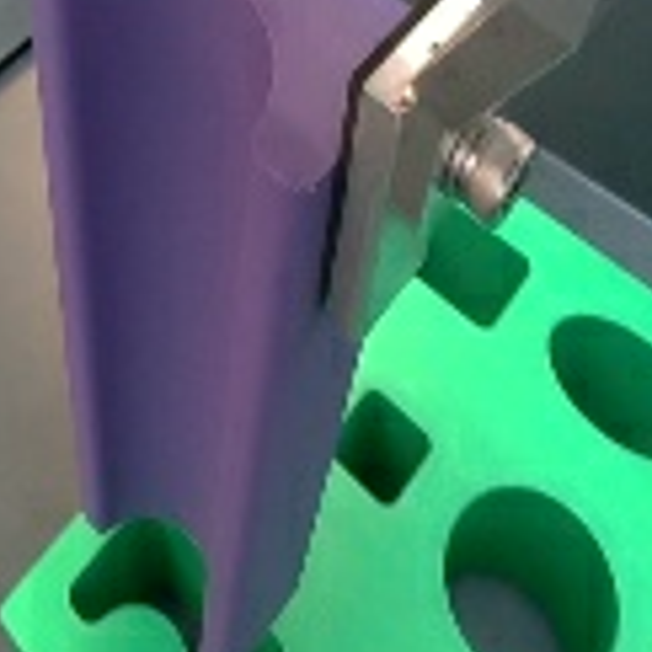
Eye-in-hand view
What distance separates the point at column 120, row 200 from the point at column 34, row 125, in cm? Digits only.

29.3

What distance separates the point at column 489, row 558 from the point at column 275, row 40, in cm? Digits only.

22.8

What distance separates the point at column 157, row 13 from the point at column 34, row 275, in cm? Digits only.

26.7

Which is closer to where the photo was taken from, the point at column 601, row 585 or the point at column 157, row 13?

point at column 157, row 13

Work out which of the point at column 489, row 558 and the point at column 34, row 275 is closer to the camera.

point at column 489, row 558

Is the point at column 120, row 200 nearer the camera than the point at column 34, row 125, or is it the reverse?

point at column 120, row 200

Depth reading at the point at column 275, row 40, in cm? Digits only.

11.7

